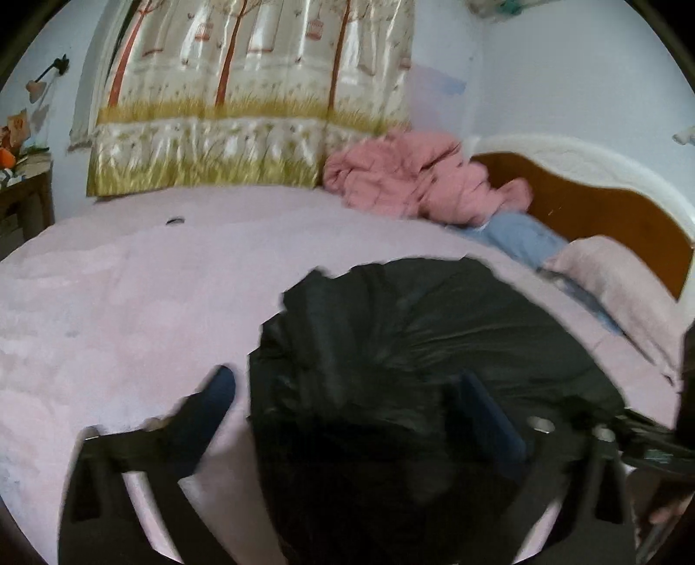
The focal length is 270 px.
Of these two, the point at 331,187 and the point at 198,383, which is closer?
the point at 198,383

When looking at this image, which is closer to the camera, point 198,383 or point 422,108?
point 198,383

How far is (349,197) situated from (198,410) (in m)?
1.01

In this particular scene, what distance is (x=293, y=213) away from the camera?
772 mm

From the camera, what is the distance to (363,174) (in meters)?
1.02

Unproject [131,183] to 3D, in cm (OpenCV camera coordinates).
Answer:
(-95.4, -48.0, 83.2)

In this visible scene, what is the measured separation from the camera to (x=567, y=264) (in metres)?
0.52

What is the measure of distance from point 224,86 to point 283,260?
1053mm

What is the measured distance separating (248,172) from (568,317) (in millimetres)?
1295

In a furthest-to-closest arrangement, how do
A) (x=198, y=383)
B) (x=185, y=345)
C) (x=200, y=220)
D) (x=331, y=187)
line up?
(x=331, y=187) → (x=200, y=220) → (x=185, y=345) → (x=198, y=383)

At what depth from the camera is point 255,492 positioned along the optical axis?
141mm

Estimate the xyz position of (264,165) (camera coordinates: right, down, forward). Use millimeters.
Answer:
(-375, -577, 1099)

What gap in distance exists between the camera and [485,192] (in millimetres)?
860

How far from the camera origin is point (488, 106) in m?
1.14

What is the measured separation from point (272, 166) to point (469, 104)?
1243 millimetres

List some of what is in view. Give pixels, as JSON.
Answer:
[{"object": "wooden headboard", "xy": [608, 217]}]

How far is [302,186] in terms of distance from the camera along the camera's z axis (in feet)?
3.78

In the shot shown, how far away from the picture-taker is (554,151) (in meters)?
0.80
